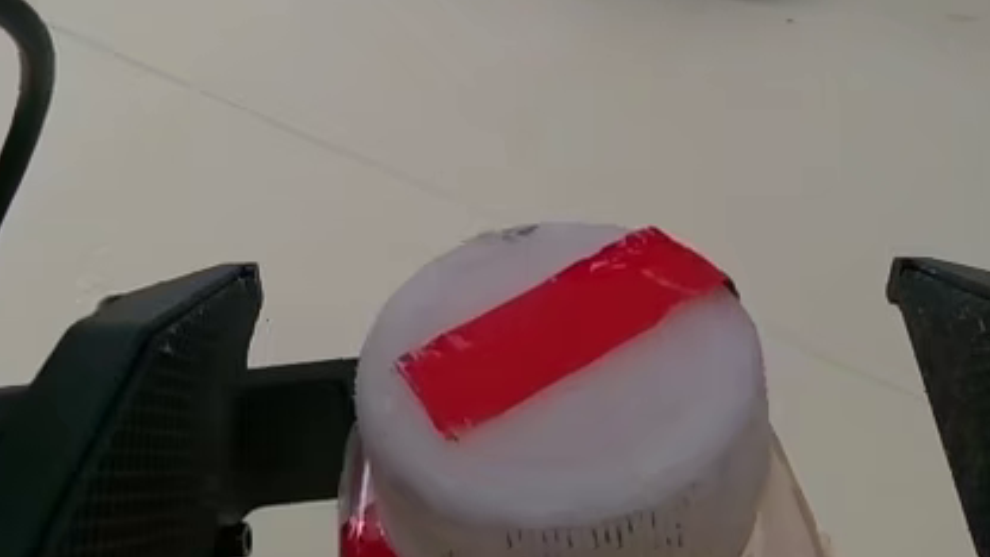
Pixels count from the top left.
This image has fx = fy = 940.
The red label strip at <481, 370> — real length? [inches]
1.2 in.
